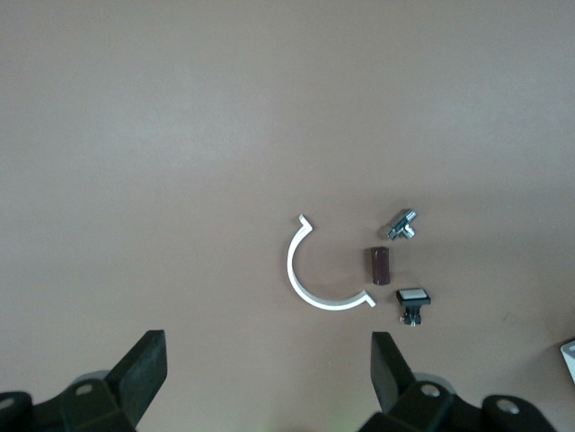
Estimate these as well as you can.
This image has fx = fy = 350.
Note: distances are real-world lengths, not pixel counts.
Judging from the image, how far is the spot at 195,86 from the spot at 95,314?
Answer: 446 mm
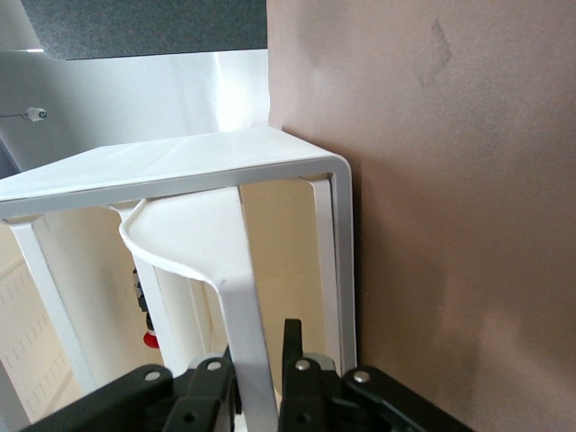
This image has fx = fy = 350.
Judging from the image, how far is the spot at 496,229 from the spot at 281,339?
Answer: 227 mm
